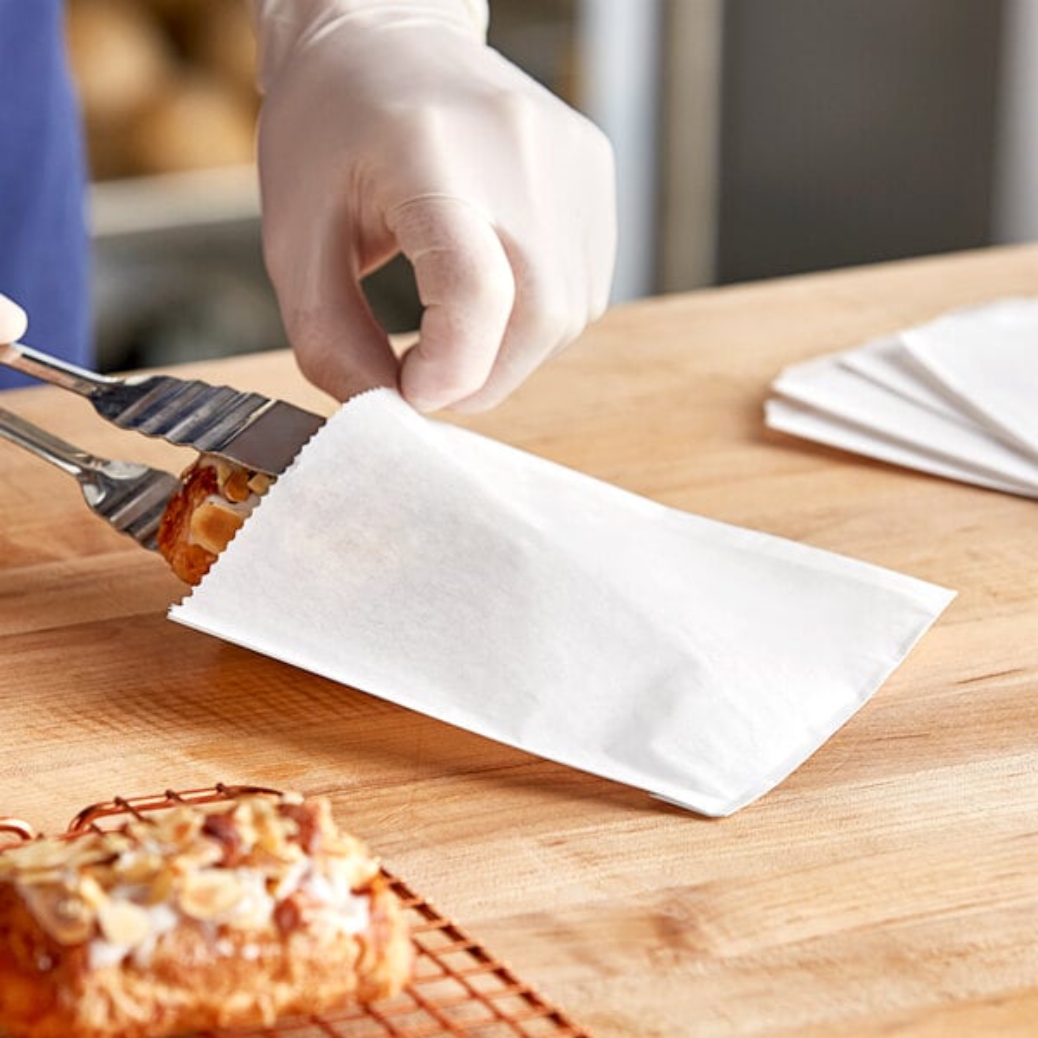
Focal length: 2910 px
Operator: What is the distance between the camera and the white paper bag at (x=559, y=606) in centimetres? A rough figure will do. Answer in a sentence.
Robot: It's 75 centimeters away.
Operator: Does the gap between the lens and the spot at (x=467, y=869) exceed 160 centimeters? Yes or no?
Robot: no
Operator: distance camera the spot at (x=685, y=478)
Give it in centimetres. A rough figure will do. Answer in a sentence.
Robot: The spot at (x=685, y=478) sits about 90 centimeters away.
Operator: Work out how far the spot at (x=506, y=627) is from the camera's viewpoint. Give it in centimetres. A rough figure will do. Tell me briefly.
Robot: Around 75 centimeters.
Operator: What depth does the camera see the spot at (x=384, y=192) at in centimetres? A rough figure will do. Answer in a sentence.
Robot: That's 86 centimeters.
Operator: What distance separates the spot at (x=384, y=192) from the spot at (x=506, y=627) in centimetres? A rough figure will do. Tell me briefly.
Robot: About 17 centimeters apart.
